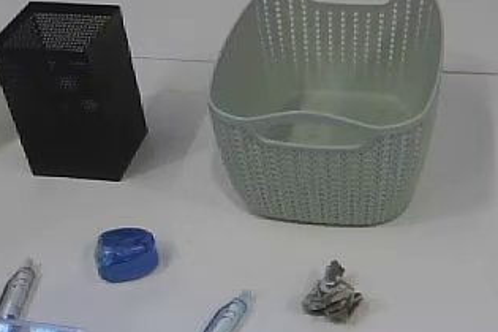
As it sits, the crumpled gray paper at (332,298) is 18mm tall.
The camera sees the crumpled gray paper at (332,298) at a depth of 478mm.
